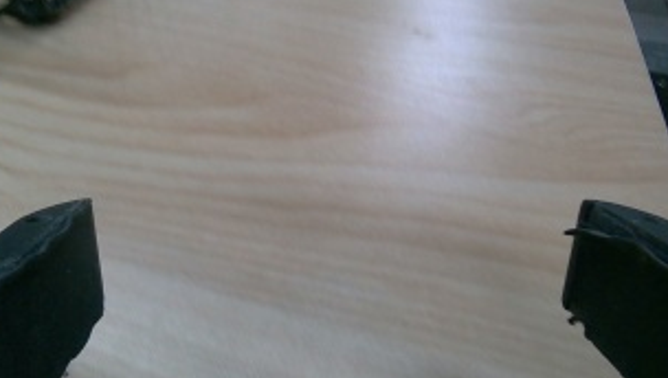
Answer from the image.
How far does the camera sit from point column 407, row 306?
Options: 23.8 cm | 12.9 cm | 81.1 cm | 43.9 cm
12.9 cm
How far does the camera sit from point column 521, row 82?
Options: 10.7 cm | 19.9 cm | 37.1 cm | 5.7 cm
19.9 cm
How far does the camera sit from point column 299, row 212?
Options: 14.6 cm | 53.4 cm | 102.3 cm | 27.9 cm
14.6 cm
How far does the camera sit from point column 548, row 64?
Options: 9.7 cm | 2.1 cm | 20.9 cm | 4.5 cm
20.9 cm
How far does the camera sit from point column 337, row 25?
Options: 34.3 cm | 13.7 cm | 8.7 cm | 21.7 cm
21.7 cm
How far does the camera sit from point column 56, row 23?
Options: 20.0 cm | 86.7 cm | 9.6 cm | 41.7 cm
20.0 cm
